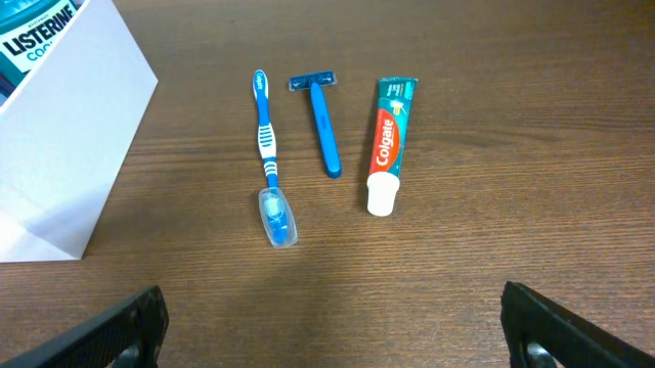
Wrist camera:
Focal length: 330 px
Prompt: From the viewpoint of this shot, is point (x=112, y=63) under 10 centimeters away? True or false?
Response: false

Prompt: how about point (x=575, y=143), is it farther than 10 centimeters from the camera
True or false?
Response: true

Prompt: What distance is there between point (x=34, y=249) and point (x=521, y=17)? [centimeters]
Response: 47.3 centimeters

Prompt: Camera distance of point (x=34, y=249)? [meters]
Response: 0.206 meters

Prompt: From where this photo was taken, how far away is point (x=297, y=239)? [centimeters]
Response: 22.0 centimeters

